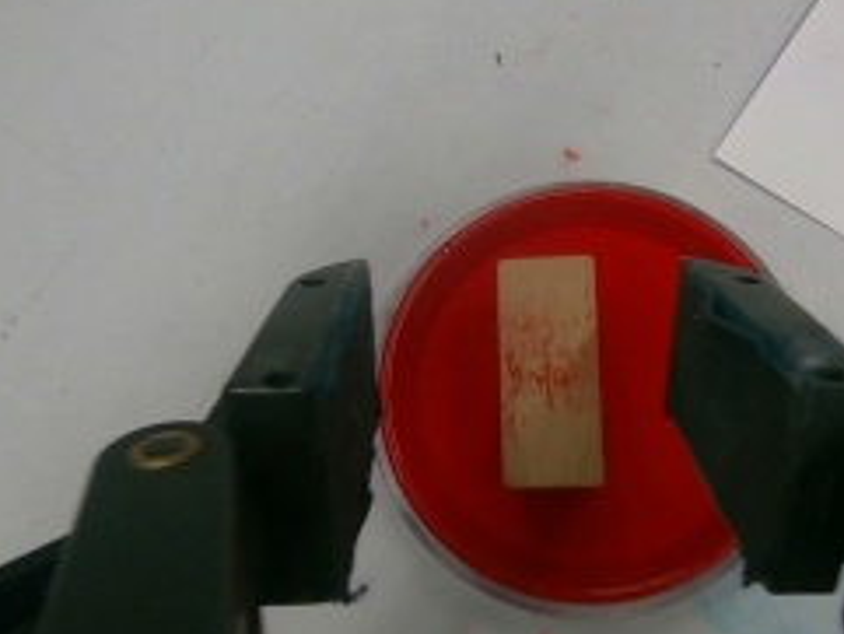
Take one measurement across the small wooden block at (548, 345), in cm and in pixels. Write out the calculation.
Actual span ≈ 3.6 cm
Edges: (546, 258), (553, 489)
Apparent span = √((553 − 546)² + (489 − 258)²) = 231 px
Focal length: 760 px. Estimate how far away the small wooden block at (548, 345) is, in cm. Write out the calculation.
Depth = focal length × actual span ÷ apparent span = 760 × 3.6 ÷ 231 = 11.8 cm
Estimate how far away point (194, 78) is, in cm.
17.2
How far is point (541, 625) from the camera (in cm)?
14.5
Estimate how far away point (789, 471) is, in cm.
8.0
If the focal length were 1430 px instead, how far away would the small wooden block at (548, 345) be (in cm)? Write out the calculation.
Depth = focal length × actual span ÷ apparent span = 1430 × 3.6 ÷ 231 = 22.3 cm
